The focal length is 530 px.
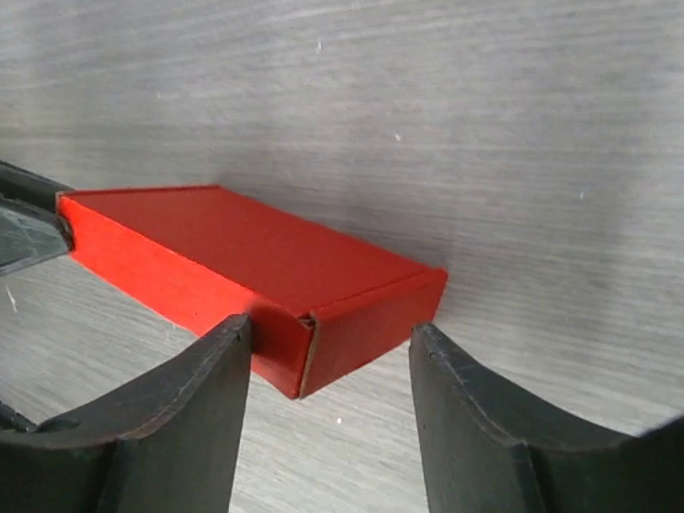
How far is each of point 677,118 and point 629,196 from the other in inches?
0.99

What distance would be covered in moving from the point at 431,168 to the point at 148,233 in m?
0.103

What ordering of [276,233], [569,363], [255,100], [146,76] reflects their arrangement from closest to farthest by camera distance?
[569,363], [276,233], [255,100], [146,76]

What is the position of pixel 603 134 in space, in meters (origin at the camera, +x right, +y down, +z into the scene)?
(0.081, -0.038, 0.164)

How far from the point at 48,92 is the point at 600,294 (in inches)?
13.53

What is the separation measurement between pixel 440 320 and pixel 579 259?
5.6 centimetres

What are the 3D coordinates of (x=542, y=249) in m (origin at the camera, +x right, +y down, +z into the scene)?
(0.067, -0.002, 0.179)

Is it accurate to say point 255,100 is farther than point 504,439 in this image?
Yes

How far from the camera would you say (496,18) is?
0.581 ft

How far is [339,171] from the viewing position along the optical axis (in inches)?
8.71

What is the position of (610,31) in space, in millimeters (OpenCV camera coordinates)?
(80, -67, 159)

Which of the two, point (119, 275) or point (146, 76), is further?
point (146, 76)

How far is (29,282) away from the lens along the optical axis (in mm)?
392

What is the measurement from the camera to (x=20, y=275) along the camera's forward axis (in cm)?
39.8

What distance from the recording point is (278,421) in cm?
26.1

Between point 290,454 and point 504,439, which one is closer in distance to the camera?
point 504,439

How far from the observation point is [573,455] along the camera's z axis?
45 mm

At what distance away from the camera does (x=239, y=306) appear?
15.1 centimetres

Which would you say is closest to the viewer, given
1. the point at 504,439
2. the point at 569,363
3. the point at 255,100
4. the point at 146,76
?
the point at 504,439

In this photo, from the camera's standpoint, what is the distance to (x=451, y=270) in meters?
0.198

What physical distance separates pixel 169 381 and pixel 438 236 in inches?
5.06

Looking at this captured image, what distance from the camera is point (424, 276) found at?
0.616 ft
